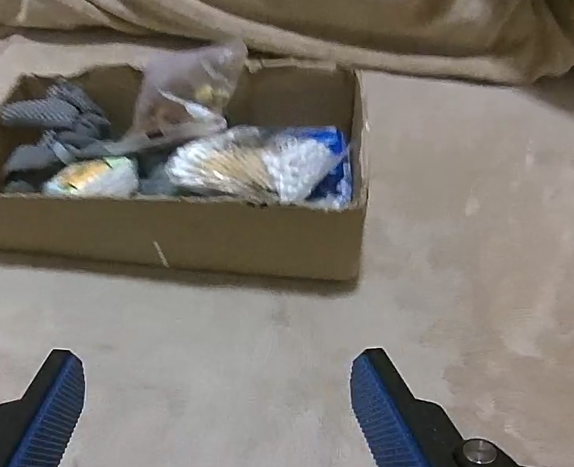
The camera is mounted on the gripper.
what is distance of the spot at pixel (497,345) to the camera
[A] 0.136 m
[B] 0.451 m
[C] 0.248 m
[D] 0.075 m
[C]

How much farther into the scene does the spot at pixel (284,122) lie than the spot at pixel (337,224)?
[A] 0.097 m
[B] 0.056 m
[A]

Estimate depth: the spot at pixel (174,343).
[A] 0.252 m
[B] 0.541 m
[A]

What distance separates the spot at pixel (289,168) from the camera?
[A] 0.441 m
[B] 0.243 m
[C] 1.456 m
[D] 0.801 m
[B]

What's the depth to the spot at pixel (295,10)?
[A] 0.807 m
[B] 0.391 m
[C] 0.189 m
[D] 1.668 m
[B]

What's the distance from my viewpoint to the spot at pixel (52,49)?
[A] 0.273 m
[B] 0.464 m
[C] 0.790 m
[B]

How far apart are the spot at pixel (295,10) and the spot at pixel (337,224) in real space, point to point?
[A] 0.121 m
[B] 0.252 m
[B]

